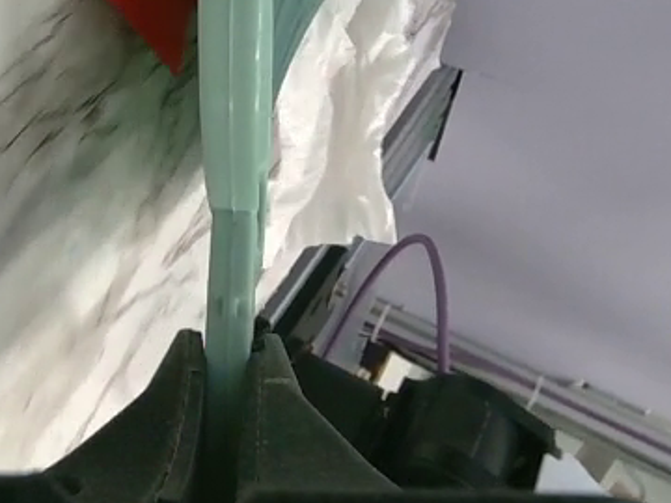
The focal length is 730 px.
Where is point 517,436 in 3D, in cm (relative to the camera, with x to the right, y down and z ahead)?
(9.2, 9.5, 38.4)

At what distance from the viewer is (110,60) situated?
14.6 centimetres

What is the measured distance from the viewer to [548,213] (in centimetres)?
63.4

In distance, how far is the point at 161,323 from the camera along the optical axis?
0.238 m

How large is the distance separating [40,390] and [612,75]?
473 mm

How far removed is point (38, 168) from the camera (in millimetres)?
138

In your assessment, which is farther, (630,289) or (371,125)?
(630,289)

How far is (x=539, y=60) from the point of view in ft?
1.793

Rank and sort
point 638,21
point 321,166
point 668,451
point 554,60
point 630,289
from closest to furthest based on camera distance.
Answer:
point 321,166 < point 638,21 < point 554,60 < point 630,289 < point 668,451

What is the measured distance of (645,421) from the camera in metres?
0.736

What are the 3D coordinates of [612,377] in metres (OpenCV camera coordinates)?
(0.265, 0.121, 0.730)

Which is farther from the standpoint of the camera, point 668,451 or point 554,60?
point 668,451

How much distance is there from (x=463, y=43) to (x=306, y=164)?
1.060ft

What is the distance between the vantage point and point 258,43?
10.9 centimetres

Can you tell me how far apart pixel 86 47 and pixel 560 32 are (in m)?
0.454

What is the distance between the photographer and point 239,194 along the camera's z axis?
12.3 centimetres

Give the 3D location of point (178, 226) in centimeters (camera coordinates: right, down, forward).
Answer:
(-4.8, -0.8, 21.6)

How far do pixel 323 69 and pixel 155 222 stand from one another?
0.101 metres

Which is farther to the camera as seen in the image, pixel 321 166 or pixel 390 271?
pixel 390 271

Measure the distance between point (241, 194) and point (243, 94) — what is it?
1.8 cm

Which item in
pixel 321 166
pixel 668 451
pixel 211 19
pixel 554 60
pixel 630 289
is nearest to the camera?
pixel 211 19

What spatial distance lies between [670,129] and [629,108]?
0.104 feet

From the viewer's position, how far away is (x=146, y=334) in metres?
0.229
